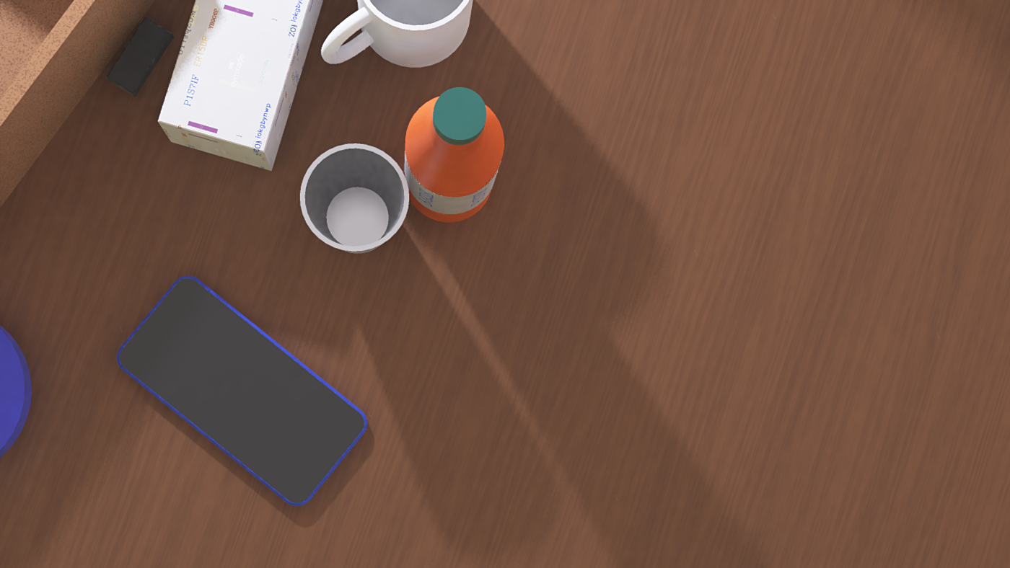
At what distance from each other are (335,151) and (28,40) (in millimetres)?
246

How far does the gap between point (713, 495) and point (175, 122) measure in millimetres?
431

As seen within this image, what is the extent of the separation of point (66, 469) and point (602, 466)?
1.164 ft

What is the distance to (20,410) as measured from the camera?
4.132 ft

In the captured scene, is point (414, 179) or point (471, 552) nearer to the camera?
point (414, 179)

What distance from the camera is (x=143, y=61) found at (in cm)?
129.8

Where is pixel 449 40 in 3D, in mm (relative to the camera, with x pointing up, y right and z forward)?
(160, -37, 1271)

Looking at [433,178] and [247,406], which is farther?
[247,406]

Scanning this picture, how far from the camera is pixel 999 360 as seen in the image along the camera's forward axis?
132.3 centimetres

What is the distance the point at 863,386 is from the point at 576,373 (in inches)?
7.70

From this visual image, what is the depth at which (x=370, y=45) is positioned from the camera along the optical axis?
4.331ft

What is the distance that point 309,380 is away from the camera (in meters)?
1.288

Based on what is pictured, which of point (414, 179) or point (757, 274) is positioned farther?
point (757, 274)

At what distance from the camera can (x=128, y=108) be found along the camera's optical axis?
1.308m

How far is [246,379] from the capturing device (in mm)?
1285

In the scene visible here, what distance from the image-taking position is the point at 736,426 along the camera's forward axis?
51.52 inches

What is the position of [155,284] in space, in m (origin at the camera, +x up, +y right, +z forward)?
(0.000, -0.233, 1.297)
